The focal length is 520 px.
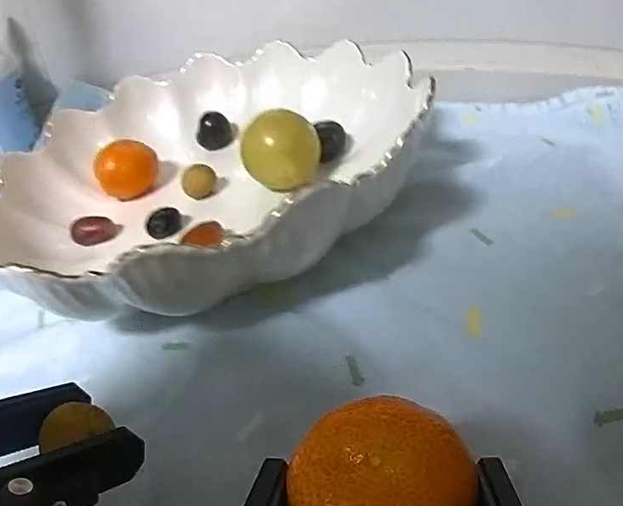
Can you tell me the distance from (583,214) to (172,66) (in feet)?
1.16

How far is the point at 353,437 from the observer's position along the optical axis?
0.10 meters

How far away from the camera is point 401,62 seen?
12.23 inches

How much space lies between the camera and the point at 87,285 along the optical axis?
193 mm

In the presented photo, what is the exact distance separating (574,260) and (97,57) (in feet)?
1.41

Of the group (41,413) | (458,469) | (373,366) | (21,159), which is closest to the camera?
(458,469)

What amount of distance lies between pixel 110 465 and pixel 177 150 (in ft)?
0.97

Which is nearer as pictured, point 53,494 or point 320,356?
point 53,494

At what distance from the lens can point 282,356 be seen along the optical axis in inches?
8.56

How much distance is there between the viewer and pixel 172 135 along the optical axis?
0.40 m

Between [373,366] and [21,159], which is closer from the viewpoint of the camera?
[373,366]

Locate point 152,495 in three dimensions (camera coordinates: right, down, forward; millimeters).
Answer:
(-62, 88, 173)

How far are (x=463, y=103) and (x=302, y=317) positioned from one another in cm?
24.1

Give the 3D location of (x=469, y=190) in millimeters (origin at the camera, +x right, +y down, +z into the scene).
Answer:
(91, -38, 294)

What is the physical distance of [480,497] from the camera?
9.3 centimetres

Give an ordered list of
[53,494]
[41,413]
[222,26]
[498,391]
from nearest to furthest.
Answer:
[53,494]
[41,413]
[498,391]
[222,26]

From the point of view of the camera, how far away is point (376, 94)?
325mm

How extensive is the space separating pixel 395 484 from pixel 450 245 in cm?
18.2

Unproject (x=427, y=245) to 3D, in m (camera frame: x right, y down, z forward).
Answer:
(0.059, -0.004, 0.261)

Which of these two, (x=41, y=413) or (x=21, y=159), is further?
(x=21, y=159)

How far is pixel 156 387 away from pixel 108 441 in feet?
0.26

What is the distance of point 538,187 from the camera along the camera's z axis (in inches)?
11.24

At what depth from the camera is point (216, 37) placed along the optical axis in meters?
0.41
